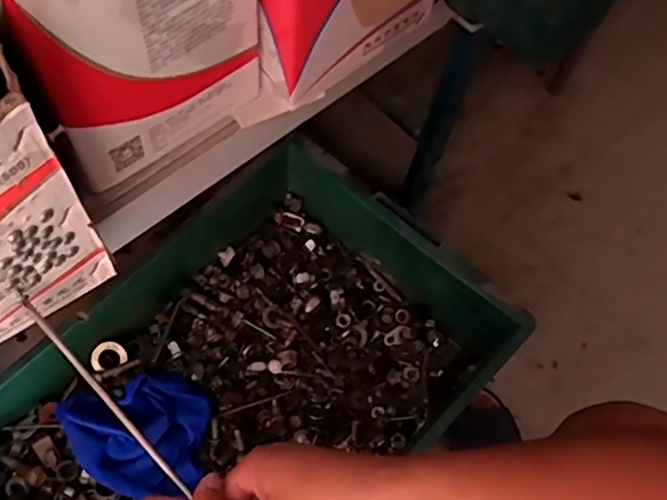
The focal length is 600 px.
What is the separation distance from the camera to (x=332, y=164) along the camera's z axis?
73.4cm

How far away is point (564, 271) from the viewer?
107.4 cm

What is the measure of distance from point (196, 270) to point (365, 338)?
227mm

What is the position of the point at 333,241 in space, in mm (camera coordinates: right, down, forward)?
(-2, -7, 798)

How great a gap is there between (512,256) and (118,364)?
700 millimetres

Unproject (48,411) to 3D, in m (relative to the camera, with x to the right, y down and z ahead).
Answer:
(-0.317, 0.179, 0.625)

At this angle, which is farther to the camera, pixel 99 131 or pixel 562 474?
pixel 99 131

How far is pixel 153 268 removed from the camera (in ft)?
2.253

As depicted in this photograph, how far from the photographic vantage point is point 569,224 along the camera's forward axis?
1.109 meters

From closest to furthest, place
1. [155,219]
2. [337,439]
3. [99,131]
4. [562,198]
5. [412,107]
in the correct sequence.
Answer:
[99,131], [155,219], [337,439], [412,107], [562,198]

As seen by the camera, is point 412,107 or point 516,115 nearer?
point 412,107

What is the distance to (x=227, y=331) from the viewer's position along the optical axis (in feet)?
2.385

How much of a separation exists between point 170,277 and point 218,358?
0.372 feet

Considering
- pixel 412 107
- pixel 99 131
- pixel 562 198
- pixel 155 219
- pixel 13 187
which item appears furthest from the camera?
pixel 562 198

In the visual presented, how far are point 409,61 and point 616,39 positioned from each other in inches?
13.56

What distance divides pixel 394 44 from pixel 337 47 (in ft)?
0.303

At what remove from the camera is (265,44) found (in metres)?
0.548

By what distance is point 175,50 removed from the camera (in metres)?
0.477

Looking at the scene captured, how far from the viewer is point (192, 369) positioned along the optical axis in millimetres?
676

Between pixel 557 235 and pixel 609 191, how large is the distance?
0.398 feet

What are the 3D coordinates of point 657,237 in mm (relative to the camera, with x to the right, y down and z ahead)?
(563, -12, 1120)

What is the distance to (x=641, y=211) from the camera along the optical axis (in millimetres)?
1126

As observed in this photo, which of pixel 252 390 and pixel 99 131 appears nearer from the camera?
pixel 99 131
